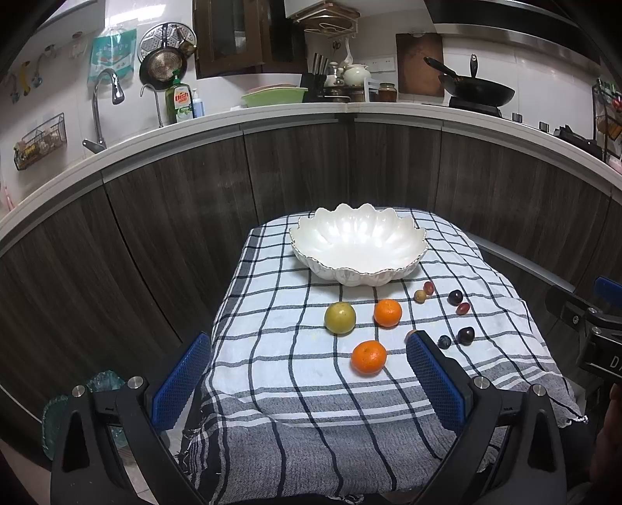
Relative to the camera, is the checked cloth @ 292,389 farther off than the white scalloped bowl @ 358,249? Return a boolean. false
For this image, is pixel 505,235 less than 1 meter away from the camera? Return a boolean. true
How far is the green-yellow fruit @ 340,317 from where the picture was taken? No need to be exact. From the lens, the green-yellow fruit @ 340,317 is about 0.33 meters away.
What's farther from the viewpoint: the white counter @ 272,111 or pixel 434,197? Comparing the white counter @ 272,111 with pixel 434,197, the object at greater depth is pixel 434,197.
How far away from the viewer does pixel 352,215 sit? No need to be exact. Seen from the camera, pixel 352,215 lies at a depth of 0.58 meters.
For this image, determine the depth of pixel 352,441. No need to be exact. The range from the camera to pixel 352,441 is 0.22 meters.
Give an estimate of the distance between pixel 352,441 and the white scalloped bowl @ 358,249. No need to be exact. The direct distance between pixel 352,441 and the white scalloped bowl @ 358,249 works out to 0.40 meters.
